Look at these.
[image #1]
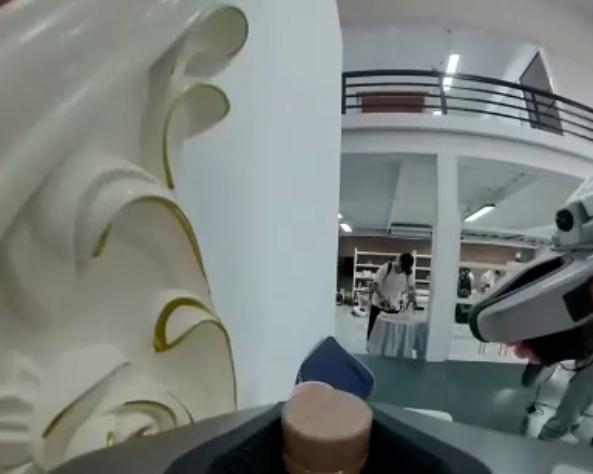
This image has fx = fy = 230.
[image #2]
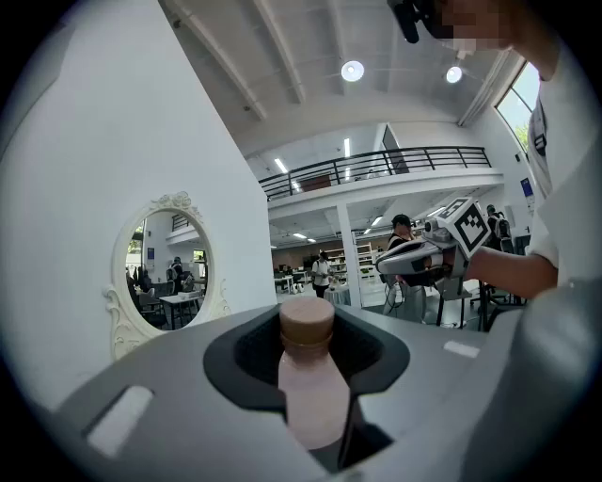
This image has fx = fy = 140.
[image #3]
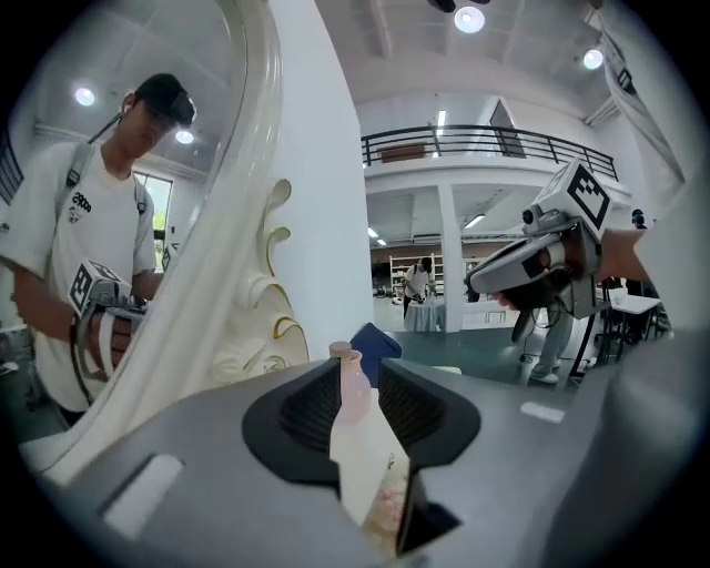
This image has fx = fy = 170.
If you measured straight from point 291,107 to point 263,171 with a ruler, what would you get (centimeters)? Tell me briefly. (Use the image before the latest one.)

Just about 248.7cm.

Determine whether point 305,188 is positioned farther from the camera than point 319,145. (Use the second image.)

Nope.

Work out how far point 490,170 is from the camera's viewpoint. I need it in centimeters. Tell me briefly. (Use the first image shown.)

238.8cm.

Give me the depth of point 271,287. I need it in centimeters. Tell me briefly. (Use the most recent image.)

Approximately 17.4cm.

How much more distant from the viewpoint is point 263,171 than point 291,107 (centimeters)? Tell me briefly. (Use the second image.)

Roughly 175.5cm farther from the camera.

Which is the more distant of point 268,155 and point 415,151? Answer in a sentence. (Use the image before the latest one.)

Point 268,155, it's more distant.

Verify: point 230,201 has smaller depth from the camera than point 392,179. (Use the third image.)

Yep.

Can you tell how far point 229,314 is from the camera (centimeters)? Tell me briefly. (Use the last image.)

About 12.1cm.

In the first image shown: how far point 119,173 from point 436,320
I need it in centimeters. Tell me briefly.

Estimated: 265.7cm.

